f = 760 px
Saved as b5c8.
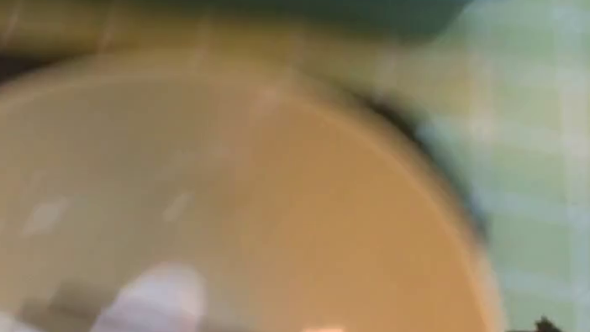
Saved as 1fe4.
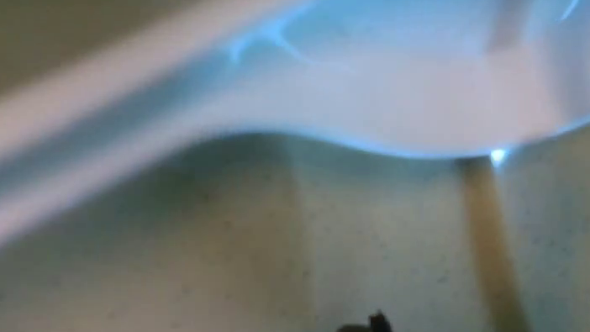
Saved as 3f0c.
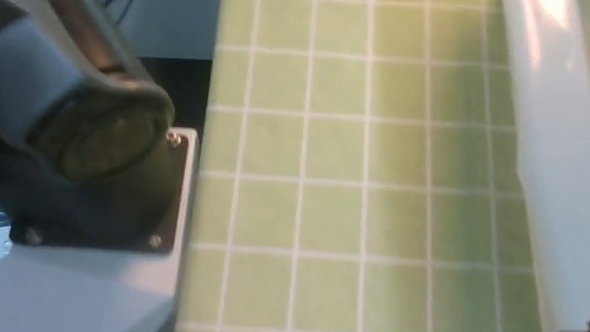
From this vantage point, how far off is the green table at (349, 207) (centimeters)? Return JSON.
{"answer_cm": 46.0}
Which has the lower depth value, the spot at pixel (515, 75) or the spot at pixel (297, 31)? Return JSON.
{"answer": "spot at pixel (515, 75)"}
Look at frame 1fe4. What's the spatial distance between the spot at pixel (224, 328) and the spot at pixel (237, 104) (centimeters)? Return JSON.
{"answer_cm": 4.0}
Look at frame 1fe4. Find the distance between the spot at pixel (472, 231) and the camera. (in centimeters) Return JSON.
{"answer_cm": 14.0}
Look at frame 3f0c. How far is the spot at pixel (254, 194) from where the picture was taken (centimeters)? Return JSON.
{"answer_cm": 46.5}
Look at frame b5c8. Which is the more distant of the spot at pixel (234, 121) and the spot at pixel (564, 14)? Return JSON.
{"answer": "spot at pixel (564, 14)"}
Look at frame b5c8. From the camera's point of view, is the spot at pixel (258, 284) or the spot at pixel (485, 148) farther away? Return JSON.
{"answer": "spot at pixel (485, 148)"}
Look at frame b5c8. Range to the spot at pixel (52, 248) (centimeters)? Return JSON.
{"answer_cm": 31.0}
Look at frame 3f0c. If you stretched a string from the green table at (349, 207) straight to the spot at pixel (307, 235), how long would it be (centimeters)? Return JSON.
{"answer_cm": 3.2}
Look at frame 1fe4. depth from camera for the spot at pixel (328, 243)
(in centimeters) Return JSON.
{"answer_cm": 13.4}
